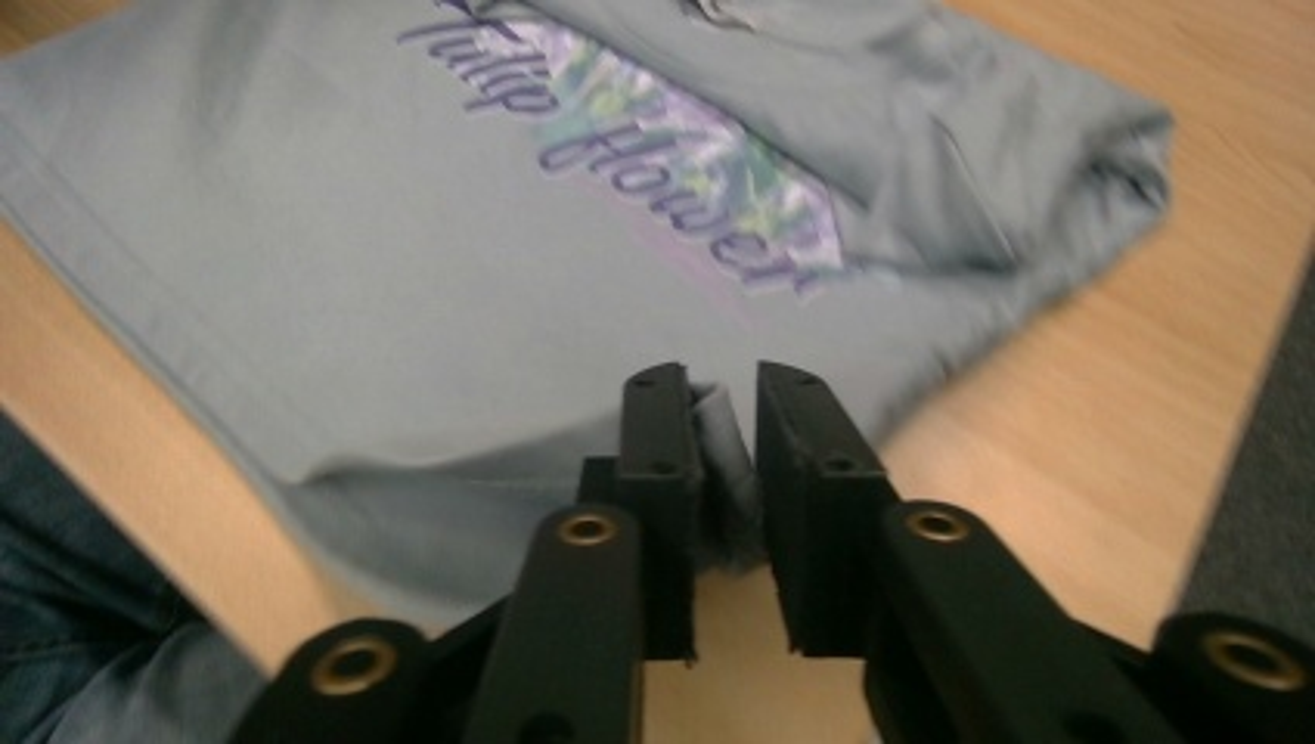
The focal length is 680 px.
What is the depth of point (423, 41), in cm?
26.7
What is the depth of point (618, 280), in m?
0.220
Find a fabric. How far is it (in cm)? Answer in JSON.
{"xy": [395, 212], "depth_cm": 22.8}
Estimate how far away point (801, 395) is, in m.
0.096
